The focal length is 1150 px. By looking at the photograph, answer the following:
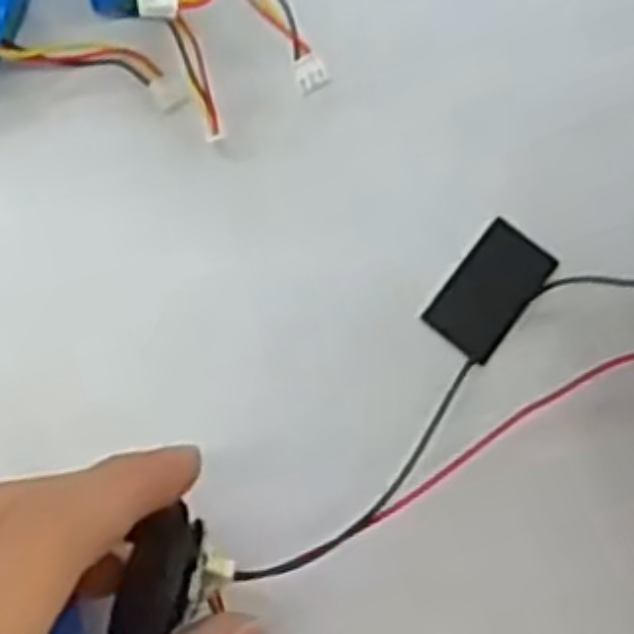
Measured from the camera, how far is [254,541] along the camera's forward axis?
30.0 centimetres

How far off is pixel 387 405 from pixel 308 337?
0.027m

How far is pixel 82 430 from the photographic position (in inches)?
11.83

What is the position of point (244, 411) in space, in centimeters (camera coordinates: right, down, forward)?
(-1.9, 2.4, 30.7)

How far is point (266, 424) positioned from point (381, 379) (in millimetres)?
32

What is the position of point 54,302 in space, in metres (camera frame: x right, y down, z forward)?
(-0.070, -0.004, 0.303)

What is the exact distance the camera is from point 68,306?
0.995 feet

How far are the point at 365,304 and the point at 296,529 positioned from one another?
6.0 centimetres

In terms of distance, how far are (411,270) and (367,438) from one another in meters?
0.045

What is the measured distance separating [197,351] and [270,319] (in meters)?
0.021

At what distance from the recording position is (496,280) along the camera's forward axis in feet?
1.016

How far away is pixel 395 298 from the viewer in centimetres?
30.9

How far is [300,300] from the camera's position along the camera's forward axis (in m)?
0.309

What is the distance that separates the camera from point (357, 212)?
0.310 metres

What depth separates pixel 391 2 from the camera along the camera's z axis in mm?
317

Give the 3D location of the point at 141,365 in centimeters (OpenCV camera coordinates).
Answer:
(-4.6, 1.3, 30.5)

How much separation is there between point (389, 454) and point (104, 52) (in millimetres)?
130

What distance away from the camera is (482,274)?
0.310 m
